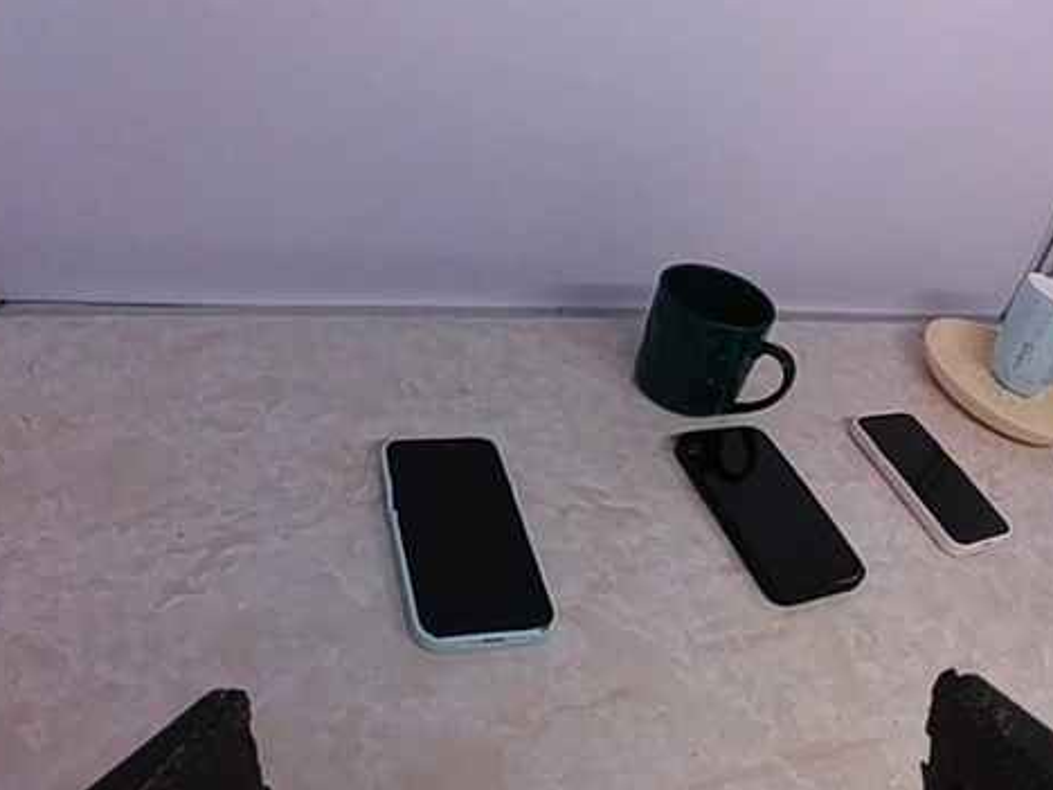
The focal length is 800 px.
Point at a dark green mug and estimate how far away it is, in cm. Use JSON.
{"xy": [703, 338], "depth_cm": 54.4}
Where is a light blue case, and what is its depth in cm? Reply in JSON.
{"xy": [462, 541], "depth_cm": 42.0}
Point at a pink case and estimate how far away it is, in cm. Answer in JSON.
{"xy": [932, 478], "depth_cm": 57.4}
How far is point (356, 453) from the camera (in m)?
0.472
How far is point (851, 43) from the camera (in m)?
0.639
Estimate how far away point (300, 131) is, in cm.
52.2
